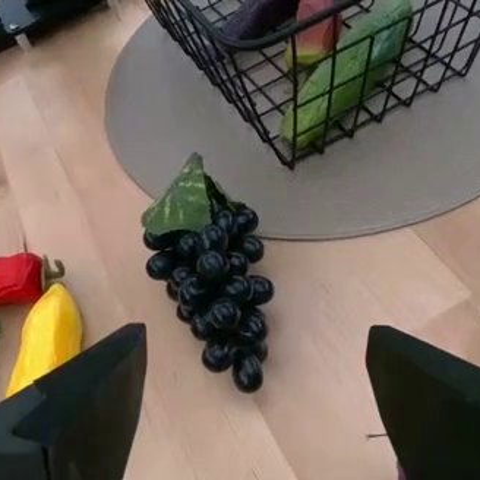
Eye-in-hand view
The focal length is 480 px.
Operator: Is the dark grapes at (214, 283) leftward or rightward of the gripper?
Robot: left
Operator: Compute the depth of the dark grapes at (214, 283) in camera coordinates. (Unit: centimetres)
Robot: 25.6
